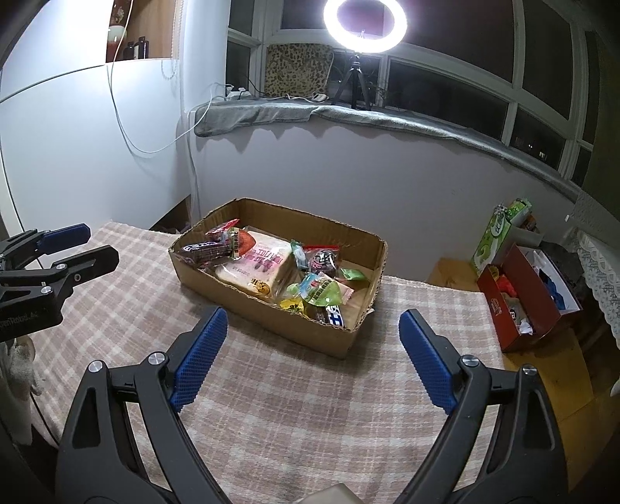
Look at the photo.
line length the dark chocolate bar seen at (203,249) to pixel (267,167): 523 millimeters.
line length the pink checked cloth seen at (271,406) to the shallow cardboard box seen at (267,306): 103 millimeters.
line length the pale bread pack seen at (257,268) to the green carton seen at (500,237): 753 millimeters.
line length the green-labelled packet seen at (321,289) to pixel (408,88): 1345 millimeters.
line length pixel (218,123) to pixel (181,114): 157 millimeters.
